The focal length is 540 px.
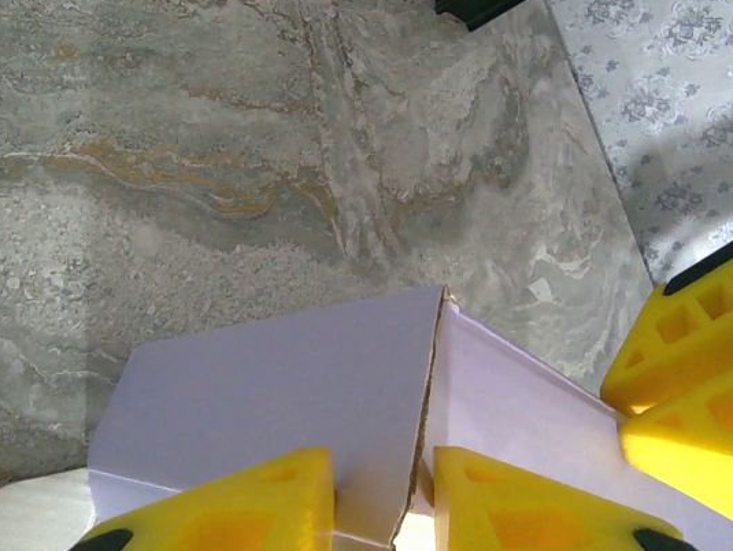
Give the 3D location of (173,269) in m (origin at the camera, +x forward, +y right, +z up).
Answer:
(0.213, -0.076, 0.002)

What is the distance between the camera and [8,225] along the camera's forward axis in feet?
0.576

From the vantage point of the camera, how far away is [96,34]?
0.680 feet

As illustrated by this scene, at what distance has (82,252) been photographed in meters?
0.190

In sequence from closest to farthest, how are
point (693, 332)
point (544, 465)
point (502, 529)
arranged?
point (502, 529) → point (544, 465) → point (693, 332)

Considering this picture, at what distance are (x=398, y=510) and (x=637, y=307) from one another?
552 mm

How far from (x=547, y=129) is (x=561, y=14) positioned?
21.8cm

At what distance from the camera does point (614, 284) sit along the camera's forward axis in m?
0.526

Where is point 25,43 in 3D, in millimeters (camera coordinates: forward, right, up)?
(189, -121, 82)

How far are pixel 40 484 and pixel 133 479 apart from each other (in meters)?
0.050

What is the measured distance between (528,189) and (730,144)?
0.306m

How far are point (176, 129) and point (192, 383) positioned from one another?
0.401 feet

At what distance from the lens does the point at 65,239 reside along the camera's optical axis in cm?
18.7

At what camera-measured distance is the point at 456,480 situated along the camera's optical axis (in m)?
0.075

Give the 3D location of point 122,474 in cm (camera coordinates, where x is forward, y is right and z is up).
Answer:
(14.9, -6.8, -5.5)

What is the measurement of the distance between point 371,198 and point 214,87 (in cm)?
10.2

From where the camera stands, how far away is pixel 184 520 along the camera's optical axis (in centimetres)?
6.7

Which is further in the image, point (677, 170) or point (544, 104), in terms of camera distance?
point (677, 170)

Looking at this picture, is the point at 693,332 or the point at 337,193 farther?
the point at 337,193

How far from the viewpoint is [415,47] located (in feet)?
1.167

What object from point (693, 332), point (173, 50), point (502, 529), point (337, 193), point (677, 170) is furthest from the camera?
point (677, 170)

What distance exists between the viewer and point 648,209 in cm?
65.1

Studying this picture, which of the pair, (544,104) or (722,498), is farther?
(544,104)
